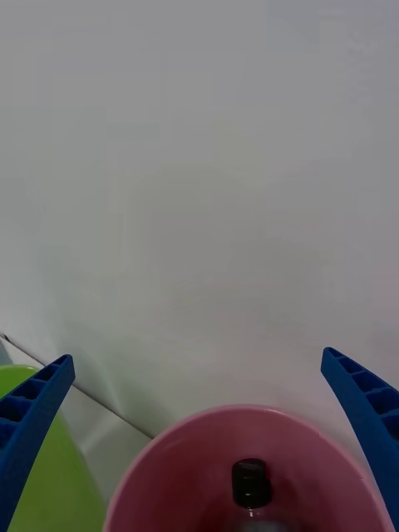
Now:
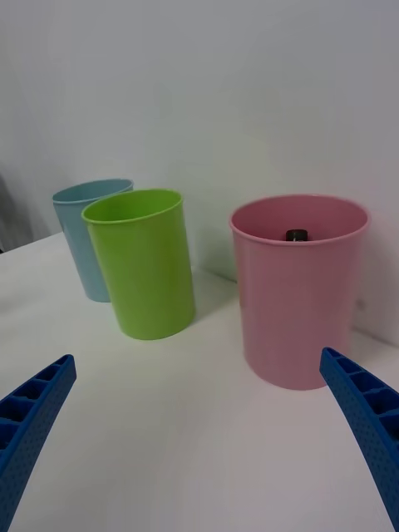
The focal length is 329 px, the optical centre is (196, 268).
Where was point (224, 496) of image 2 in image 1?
out of view
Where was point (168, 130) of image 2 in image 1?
[47, 253]
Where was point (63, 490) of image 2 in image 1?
out of view
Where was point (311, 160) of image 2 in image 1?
[255, 336]
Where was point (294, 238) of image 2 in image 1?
[244, 491]
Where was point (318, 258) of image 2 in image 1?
out of view
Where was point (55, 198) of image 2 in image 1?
out of view
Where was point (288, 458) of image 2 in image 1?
out of view
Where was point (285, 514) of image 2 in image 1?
out of view
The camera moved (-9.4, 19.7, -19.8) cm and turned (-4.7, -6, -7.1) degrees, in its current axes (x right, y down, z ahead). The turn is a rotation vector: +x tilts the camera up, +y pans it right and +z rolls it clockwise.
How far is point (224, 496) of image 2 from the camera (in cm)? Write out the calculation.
Same point in image 1: out of view, so can't triangulate
Depth by eye ~ 33.5 cm
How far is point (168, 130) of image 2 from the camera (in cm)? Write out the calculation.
Same point in image 1: (47, 253)
Lens distortion: small
With the camera's turn undone = (47, 253) rotated by (4.7, 6, 7.1) degrees = (90, 211)
Shift in y = 211 - 130 = 81 px
Pixels from centre = 211 - 268 = -57 px
Depth = (focal length * move down - pixels from centre * move ahead) / shift = (329 * 19.7 - (-57) * (-19.8)) / 81 = (6481.3 - 1128.6) / 81 = 5352.7 / 81 = 66.1 cm
